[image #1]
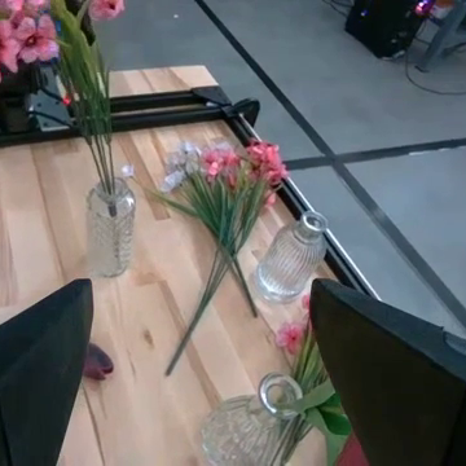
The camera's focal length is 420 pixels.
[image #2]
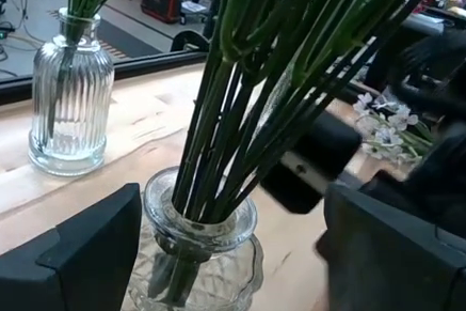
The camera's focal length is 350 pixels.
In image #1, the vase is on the left.
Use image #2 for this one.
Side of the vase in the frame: left.
